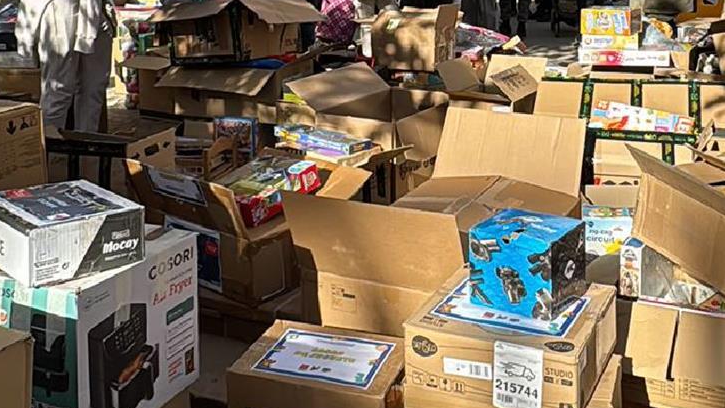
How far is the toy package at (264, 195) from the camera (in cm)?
428.1
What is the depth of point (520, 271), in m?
2.949
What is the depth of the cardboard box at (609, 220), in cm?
407.8
